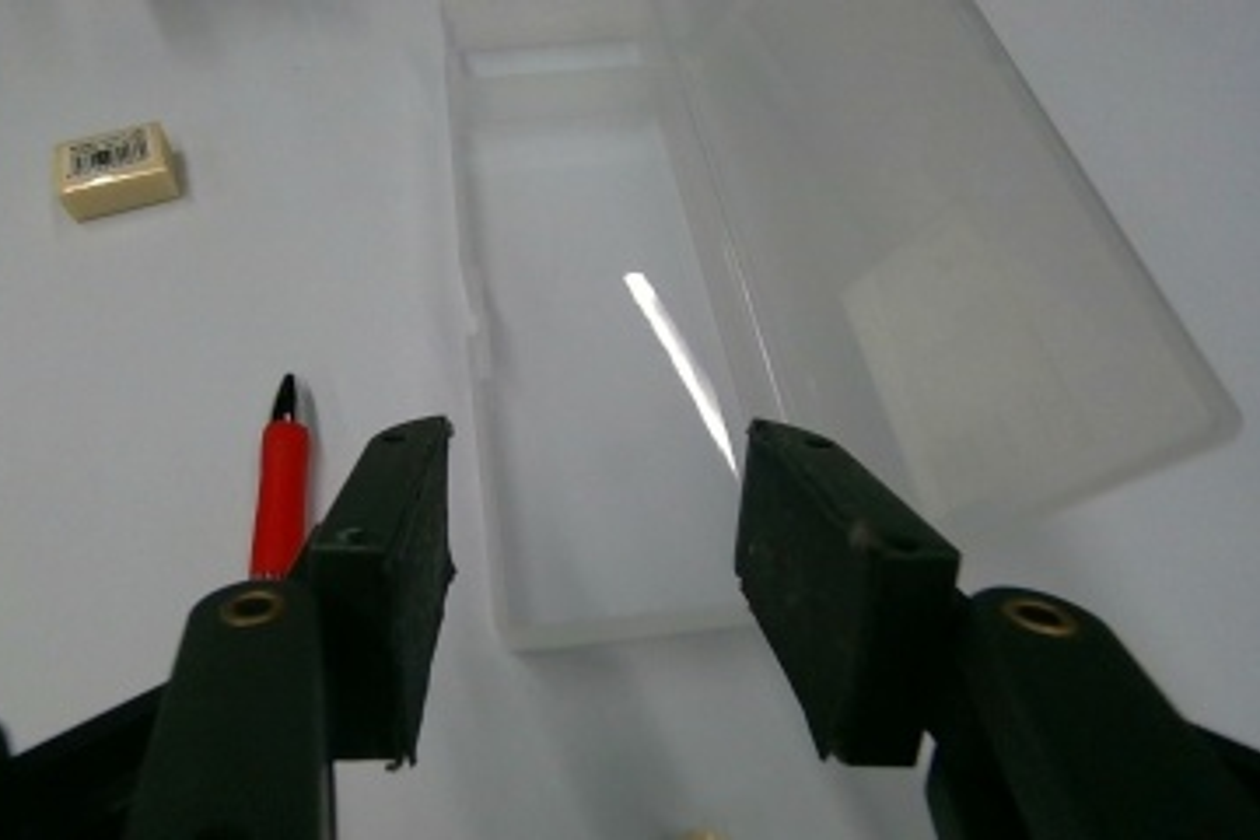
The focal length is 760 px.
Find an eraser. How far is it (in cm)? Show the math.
Location: (117, 169)
Edges: (52, 187), (175, 158)
Span in the image = √((175 − 52)² + (187 − 158)²) = 126 px
Real span ≈ 3.6 cm
Distance = focal length × real span / span in the image = 760 × 3.6 / 126 = 21.7 cm
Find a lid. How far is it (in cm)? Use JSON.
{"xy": [967, 299], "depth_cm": 13.9}
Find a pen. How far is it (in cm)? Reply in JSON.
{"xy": [285, 502], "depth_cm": 17.8}
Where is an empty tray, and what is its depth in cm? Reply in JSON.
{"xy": [603, 351], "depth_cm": 20.8}
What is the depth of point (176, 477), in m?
0.192
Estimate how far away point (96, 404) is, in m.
0.202
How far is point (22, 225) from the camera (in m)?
0.234
